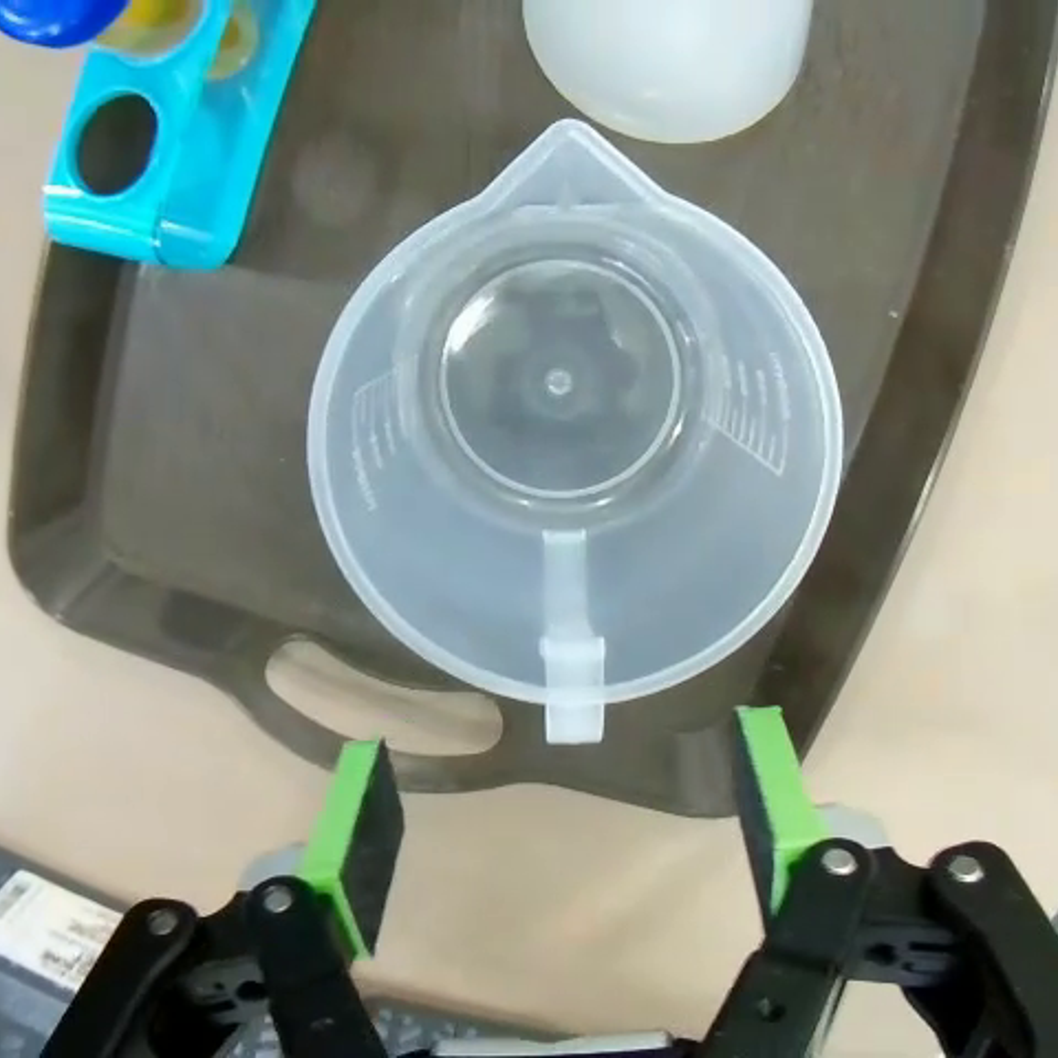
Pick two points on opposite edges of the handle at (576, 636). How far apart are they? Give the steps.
Real span ≈ 1.3 cm
Endpoints: (540, 638), (600, 636)
Span in the image = √((600 - 540)² + (638 - 636)²) = 60 px
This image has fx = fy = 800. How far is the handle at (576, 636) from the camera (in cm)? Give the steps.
Depth = focal length · real span / span in the image = 800 · 1.3 / 60 = 17.3 cm
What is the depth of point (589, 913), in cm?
32.2
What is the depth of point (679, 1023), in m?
0.346
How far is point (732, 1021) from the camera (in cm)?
7.1
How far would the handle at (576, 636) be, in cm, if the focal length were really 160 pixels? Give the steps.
Depth = focal length · real span / span in the image = 160 · 1.3 / 60 = 3.5 cm
